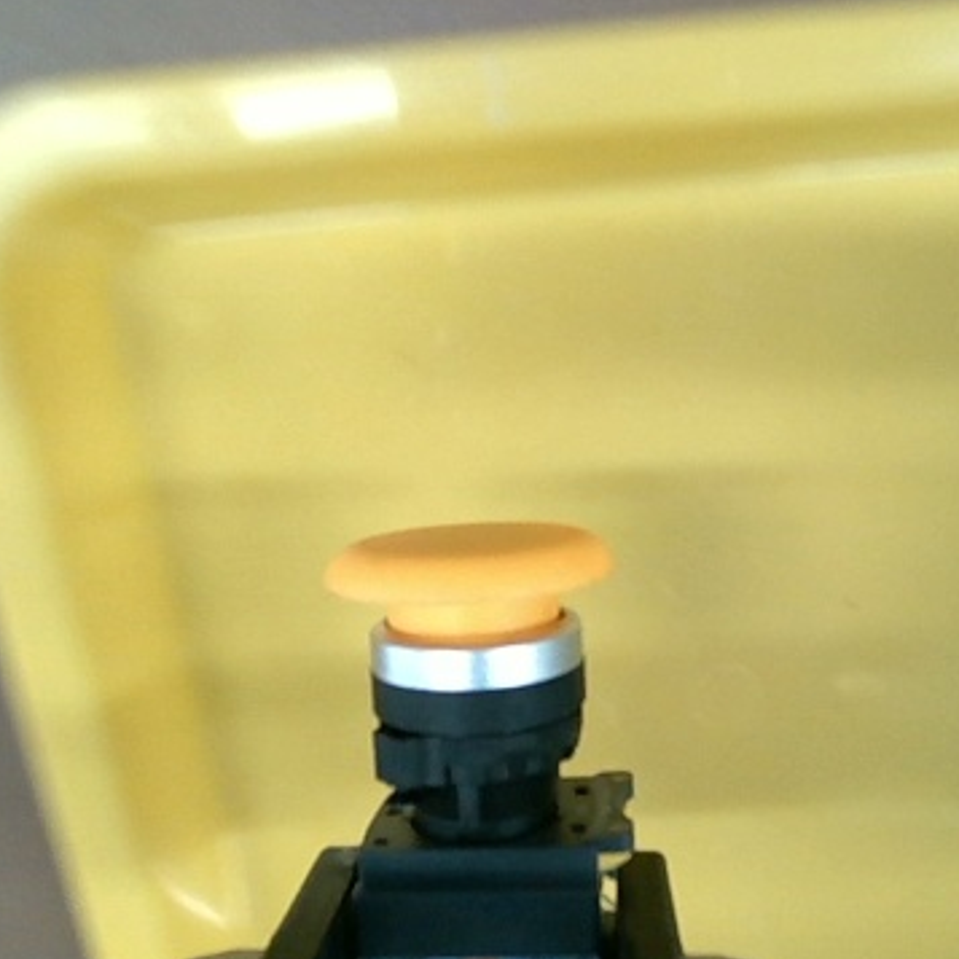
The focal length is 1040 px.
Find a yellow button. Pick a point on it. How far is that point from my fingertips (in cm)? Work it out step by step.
Where the fingertips would meet: pixel (497, 909), depth ≈ 16.4 cm
Yellow button: pixel (471, 576), depth ≈ 14.0 cm
Ahead = object depth − fingertip depth = 14.0 − 16.4 = -2.4 cm
Right of the fingertips ≈ -0.2 cm
Down from the fingertips ≈ -5.4 cm
Distance = √(ahead² + right² + down²) = √((-2.4)² + (-0.2)² + (-5.4)²) = 5.9 cm
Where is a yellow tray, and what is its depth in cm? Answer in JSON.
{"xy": [777, 288], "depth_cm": 20.4}
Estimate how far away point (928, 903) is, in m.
0.25
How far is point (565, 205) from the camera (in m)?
0.20
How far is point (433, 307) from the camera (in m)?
0.20
